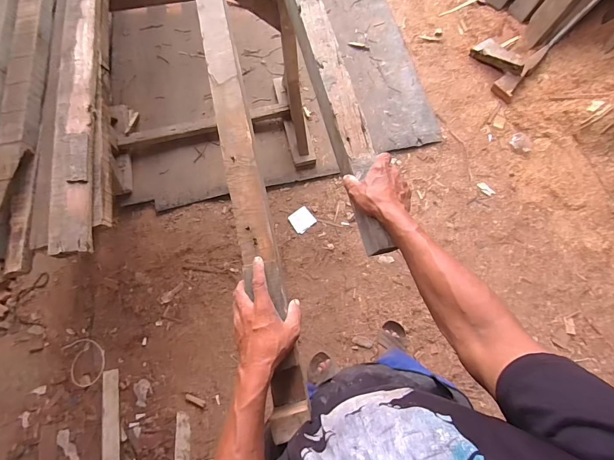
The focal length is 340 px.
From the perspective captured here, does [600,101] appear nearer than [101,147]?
No

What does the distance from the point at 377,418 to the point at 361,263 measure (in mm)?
1117

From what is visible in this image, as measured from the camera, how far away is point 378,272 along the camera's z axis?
146.9 cm

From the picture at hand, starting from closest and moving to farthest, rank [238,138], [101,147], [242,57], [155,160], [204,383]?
1. [238,138]
2. [101,147]
3. [204,383]
4. [155,160]
5. [242,57]

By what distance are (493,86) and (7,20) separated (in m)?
1.864

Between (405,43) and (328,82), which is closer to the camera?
(328,82)

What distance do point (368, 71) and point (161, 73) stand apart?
106.3cm

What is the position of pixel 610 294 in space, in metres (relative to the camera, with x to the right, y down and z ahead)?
(1.236, 0.262, 1.407)

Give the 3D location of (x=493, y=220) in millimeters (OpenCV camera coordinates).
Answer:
(824, -43, 1508)

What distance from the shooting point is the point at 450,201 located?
60.91 inches

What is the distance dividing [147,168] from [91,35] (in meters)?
0.790

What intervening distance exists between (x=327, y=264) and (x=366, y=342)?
0.349m

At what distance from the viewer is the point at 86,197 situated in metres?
0.655

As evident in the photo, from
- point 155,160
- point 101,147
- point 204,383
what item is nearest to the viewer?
point 101,147

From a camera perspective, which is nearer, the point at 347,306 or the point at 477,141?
the point at 347,306

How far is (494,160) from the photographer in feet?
5.250

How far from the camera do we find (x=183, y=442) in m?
1.276

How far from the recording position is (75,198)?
643 mm

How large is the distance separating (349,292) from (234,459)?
1.045 m

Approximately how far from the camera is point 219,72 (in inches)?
26.37

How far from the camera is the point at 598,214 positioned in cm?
149.4

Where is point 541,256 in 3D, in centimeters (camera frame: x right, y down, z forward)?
(99.4, 10.9, 145.4)

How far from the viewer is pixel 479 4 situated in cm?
178.7
